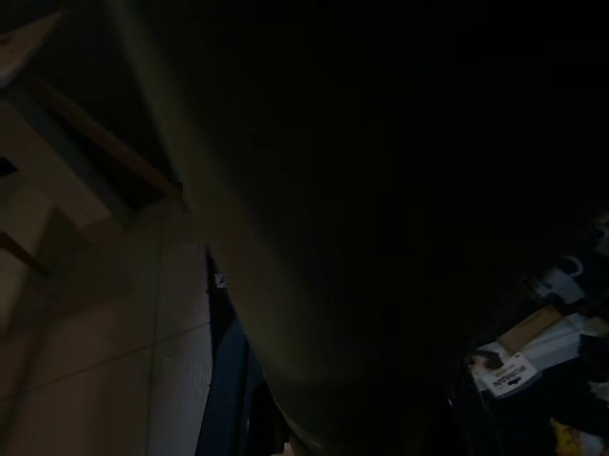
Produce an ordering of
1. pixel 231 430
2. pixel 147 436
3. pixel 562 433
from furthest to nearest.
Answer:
pixel 147 436 → pixel 562 433 → pixel 231 430

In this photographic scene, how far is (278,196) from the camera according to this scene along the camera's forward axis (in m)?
0.043

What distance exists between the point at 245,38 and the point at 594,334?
762 mm

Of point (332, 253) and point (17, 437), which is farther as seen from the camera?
point (17, 437)

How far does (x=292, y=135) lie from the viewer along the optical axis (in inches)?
1.60

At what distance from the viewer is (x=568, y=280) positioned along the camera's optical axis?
67.8cm

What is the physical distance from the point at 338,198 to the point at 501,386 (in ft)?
2.245

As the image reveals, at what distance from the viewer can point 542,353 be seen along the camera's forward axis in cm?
61.2

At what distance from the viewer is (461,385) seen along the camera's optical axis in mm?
67

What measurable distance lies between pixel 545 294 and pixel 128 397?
863mm

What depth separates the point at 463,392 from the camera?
0.066 metres

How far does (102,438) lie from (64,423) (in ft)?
0.360

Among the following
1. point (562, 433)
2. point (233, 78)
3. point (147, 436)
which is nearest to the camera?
point (233, 78)

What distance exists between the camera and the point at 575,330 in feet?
2.039

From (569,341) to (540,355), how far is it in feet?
0.175

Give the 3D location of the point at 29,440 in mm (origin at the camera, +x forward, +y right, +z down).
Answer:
(812, -596, 460)

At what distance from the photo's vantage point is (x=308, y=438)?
68 millimetres

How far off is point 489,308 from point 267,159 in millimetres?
34

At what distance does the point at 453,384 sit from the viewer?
0.215 ft

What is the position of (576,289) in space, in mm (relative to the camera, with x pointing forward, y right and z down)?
(664, 471, 111)

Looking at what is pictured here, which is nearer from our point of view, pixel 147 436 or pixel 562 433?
pixel 562 433

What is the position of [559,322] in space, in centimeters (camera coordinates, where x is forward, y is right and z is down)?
(63.7, 42.4, 16.3)

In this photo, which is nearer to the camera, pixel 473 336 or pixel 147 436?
pixel 473 336
